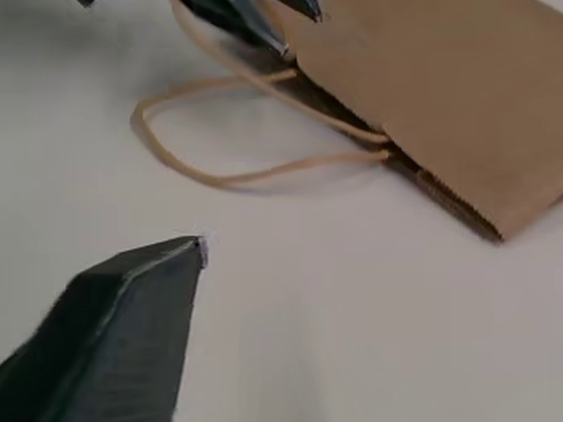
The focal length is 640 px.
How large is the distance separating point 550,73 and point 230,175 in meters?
0.167

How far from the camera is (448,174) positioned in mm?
272

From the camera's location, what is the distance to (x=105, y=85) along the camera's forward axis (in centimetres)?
30.1

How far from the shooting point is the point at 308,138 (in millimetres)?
293

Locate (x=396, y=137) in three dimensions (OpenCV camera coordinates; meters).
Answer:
(0.053, -0.034, 0.287)

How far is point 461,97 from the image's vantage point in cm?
29.9

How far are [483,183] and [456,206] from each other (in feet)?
0.053

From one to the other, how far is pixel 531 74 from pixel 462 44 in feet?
0.129

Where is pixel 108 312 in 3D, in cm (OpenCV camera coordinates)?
(-1.8, 1.1, 7.0)

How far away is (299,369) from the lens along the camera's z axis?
0.189 m

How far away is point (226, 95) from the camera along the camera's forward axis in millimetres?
313

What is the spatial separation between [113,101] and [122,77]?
2.3 centimetres

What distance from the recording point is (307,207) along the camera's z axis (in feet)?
0.846

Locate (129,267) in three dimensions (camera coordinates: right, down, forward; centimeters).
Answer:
(-1.8, 0.7, 8.0)

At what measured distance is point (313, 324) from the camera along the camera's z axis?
0.206 meters

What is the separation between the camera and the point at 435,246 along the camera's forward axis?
0.828ft
